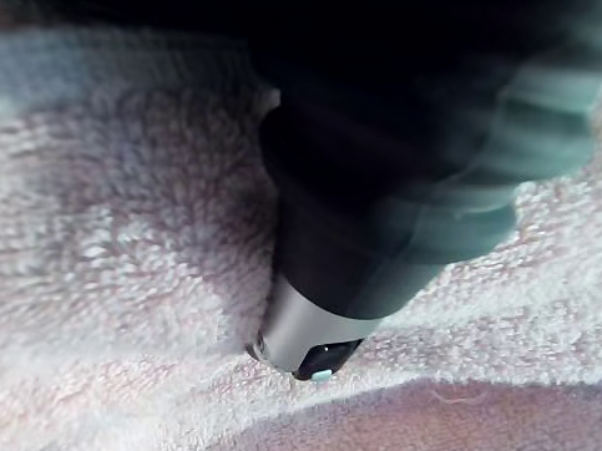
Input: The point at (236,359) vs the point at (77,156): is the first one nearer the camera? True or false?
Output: false
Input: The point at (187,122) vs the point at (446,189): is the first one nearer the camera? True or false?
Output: false
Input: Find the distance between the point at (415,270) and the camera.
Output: 7.5 cm
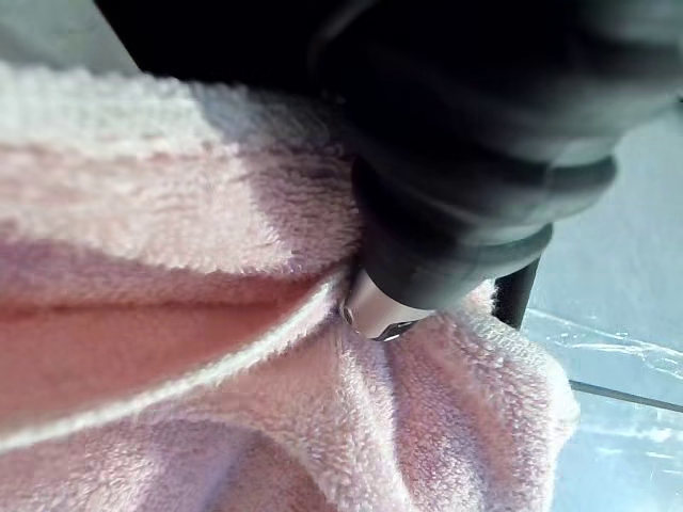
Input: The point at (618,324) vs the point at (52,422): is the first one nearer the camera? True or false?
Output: false
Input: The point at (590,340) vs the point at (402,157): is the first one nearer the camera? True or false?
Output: false
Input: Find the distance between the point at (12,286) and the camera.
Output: 8.5 cm
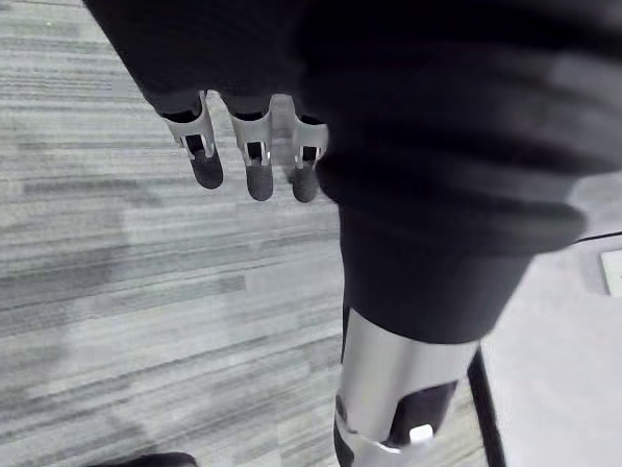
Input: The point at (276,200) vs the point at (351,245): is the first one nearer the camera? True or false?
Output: false
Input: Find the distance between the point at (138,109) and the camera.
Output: 60.5 cm
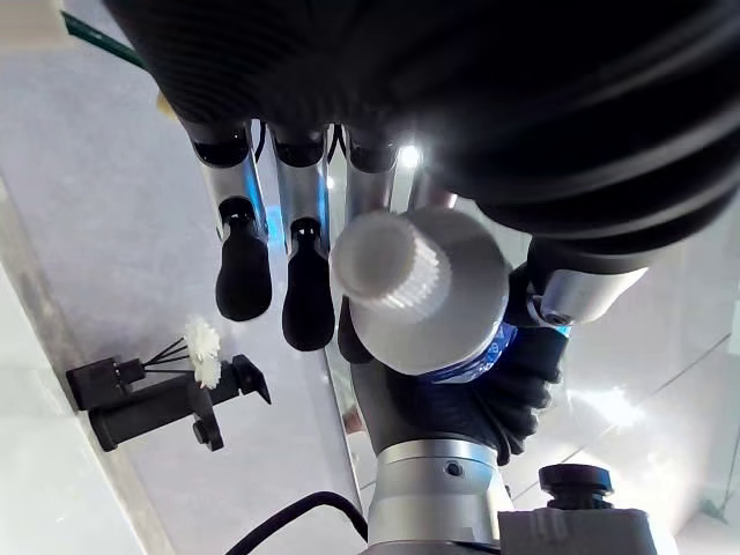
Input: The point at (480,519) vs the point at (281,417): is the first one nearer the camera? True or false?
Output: true
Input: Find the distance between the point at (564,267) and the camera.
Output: 11.1 cm
